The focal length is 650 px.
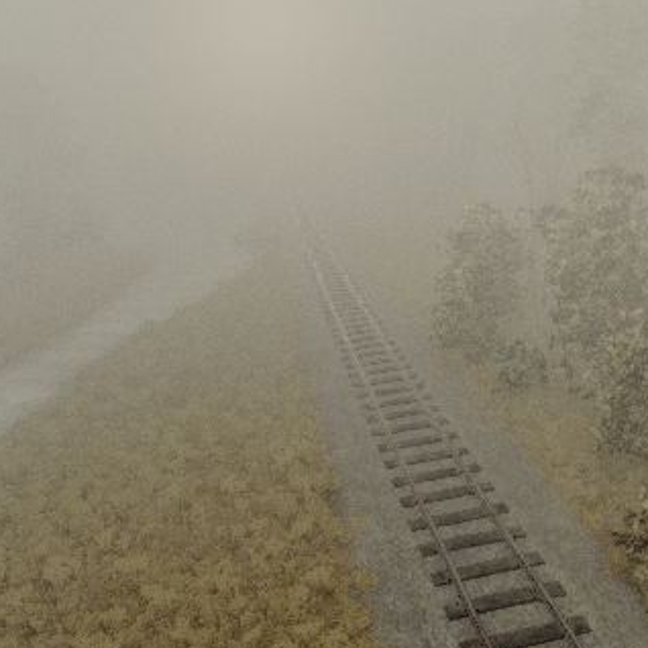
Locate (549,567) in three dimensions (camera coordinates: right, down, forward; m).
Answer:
(4.92, 5.26, 14.30)

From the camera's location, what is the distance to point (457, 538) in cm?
1553

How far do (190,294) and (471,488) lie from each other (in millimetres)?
31072

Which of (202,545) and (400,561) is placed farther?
(202,545)

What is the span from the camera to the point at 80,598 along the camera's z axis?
16.5m

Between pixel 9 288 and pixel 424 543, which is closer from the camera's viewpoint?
pixel 424 543

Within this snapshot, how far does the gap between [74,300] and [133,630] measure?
110 feet

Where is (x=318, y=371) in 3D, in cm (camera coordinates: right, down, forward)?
(-15, 194, 2710)

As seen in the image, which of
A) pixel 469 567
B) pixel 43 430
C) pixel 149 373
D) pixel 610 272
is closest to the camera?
pixel 469 567

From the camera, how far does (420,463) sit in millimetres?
18976

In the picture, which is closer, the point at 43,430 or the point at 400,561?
the point at 400,561

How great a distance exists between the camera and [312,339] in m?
31.0

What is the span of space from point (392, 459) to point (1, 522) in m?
11.9

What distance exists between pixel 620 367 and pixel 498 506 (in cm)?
458

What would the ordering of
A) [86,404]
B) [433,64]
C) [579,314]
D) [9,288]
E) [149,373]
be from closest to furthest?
1. [579,314]
2. [86,404]
3. [149,373]
4. [433,64]
5. [9,288]

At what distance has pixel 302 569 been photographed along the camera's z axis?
16.0m

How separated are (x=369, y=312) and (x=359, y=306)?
1.18m

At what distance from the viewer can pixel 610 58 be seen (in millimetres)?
29937

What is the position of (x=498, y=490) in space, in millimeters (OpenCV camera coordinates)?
(4611, 4333, 17234)

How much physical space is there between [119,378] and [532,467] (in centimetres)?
1902
